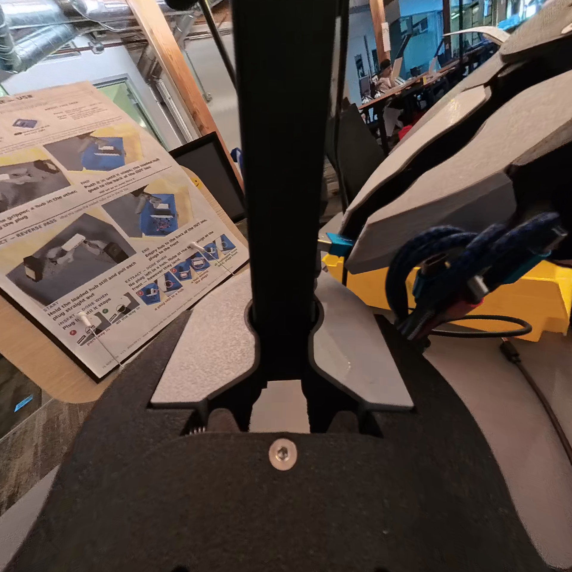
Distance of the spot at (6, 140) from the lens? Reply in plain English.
0.33 meters.
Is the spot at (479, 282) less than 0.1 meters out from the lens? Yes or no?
Yes.
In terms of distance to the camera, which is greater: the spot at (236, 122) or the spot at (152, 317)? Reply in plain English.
The spot at (236, 122), it's more distant.
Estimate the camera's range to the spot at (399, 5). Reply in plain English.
It's roughly 4.93 meters from the lens.
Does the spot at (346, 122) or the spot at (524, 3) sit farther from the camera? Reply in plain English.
The spot at (524, 3), I'd say.
